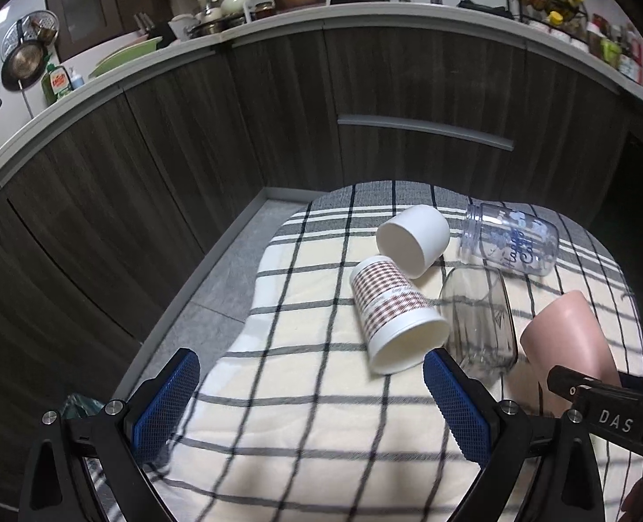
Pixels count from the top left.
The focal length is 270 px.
Question: For point (x=400, y=445) and point (x=202, y=327), which is farther from the camera? Format: JSON
Answer: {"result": "point (x=202, y=327)"}

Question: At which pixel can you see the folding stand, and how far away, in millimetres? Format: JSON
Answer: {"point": null, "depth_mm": null}

Question: Where in the image can you see a white cup? Format: JSON
Answer: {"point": [414, 239]}

Question: Locate the checked cloth with one point. Format: JSON
Answer: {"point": [293, 460]}

Question: Looking at this photo, what's the depth of the grey handle, in millimetres? Format: JSON
Answer: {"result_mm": 745}

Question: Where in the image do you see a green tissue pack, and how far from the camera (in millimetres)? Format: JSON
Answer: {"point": null, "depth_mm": null}

Question: Give the pixel coordinates of the patterned paper cup. Format: JSON
Answer: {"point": [394, 314]}

